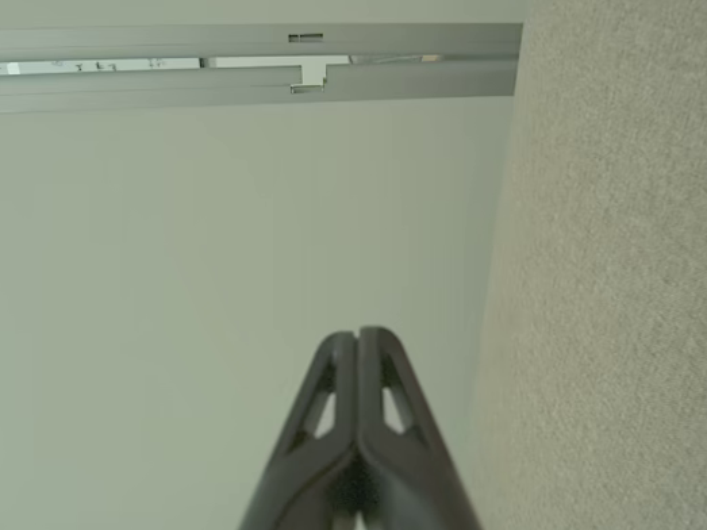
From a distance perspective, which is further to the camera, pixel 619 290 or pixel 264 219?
pixel 264 219

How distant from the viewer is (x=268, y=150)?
0.732 metres

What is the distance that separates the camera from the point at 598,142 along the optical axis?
277 millimetres

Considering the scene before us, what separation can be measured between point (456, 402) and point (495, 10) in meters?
0.507

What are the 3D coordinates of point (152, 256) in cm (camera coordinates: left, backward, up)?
(23.6, -77.6, 0.9)

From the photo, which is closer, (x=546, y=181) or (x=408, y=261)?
(x=546, y=181)

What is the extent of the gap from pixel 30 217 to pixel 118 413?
0.296m

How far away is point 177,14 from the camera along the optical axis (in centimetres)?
66.0

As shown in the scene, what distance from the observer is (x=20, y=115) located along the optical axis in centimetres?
68.6

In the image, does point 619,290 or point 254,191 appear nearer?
point 619,290

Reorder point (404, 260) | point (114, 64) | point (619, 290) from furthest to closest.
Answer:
1. point (404, 260)
2. point (114, 64)
3. point (619, 290)

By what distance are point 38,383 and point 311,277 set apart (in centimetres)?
38.8

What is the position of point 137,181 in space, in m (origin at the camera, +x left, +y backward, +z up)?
(0.237, -0.730, 0.090)

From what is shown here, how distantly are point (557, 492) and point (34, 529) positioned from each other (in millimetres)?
930

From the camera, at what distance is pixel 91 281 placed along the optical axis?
784mm

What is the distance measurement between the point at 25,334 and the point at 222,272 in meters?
0.263

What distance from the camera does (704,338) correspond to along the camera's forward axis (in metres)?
0.206

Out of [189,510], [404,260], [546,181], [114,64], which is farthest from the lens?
[189,510]

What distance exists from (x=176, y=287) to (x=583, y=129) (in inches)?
23.70

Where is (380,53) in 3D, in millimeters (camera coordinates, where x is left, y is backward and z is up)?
(-28, -694, 215)

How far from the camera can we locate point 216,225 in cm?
76.6

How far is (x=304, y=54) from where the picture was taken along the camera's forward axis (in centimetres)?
68.4

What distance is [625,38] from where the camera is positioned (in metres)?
0.254
